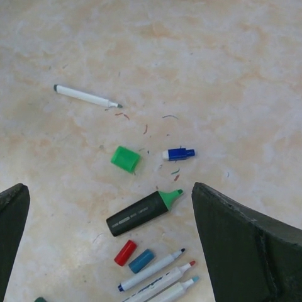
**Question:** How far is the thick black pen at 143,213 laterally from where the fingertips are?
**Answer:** Right: 3.5 cm

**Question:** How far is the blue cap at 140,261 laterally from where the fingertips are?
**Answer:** Right: 3.0 cm

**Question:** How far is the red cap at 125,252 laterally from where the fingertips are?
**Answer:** Right: 1.3 cm

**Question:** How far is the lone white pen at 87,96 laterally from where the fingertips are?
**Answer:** Left: 4.1 cm

